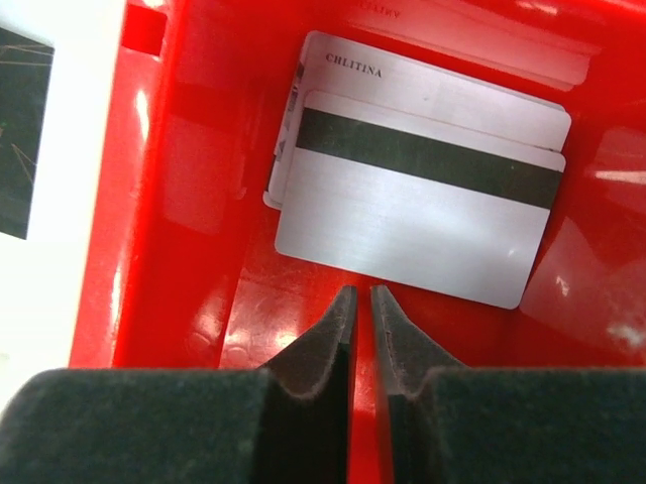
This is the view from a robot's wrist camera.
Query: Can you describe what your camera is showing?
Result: Dark gripper fingers point into a shiny red container holding overlapping silver cards, the top one with a dark stripe across it.
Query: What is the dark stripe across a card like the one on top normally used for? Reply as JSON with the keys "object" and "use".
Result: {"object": "magnetic stripe", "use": "storing data that a card reader can read when the card is swiped"}
Query: depth of the red bin at x=185, y=202
(Unit: cm) Number only.
Result: 10.7
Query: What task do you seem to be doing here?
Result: I seem to be reaching into a red container to pick up a card.
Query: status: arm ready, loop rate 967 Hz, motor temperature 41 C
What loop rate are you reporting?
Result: 967 Hz
